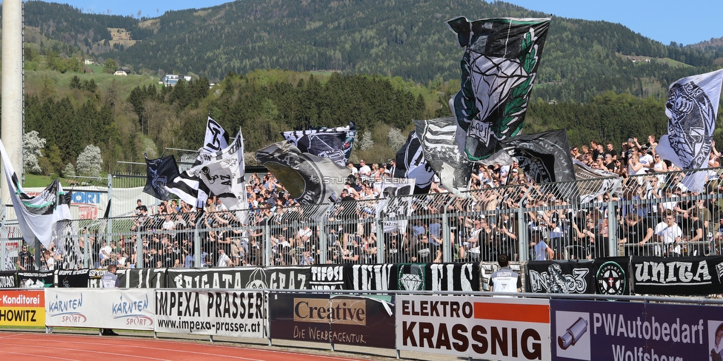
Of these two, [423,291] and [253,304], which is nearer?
[423,291]

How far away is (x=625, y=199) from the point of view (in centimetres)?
1345

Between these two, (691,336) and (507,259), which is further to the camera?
(507,259)

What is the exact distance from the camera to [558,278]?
14.2 metres

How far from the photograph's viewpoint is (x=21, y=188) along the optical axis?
2516 centimetres

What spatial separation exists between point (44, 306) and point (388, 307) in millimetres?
11076

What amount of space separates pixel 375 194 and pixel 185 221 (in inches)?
195

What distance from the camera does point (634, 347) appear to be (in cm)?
1038

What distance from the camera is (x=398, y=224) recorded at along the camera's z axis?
55.6 feet

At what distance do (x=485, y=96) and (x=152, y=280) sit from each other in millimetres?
11416

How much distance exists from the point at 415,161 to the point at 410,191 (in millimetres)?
2637

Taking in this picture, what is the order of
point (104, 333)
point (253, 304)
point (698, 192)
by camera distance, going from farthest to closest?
point (104, 333) > point (253, 304) > point (698, 192)

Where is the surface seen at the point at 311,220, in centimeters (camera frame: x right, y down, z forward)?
(-111, 90, 1834)

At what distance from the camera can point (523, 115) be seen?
13.8m

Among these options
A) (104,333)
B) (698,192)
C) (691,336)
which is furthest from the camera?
(104,333)

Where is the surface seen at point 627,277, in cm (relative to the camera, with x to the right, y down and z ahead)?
(424, 155, 1317)

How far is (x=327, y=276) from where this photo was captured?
18094mm

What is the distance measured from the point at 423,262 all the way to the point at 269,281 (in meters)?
4.25

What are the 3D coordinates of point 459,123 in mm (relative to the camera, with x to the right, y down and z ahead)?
(1711, -1001, 14422)

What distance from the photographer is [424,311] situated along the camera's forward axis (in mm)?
14211

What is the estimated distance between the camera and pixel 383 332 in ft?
49.1

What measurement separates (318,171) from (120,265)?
6.65 meters

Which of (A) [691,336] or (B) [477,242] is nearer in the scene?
(A) [691,336]
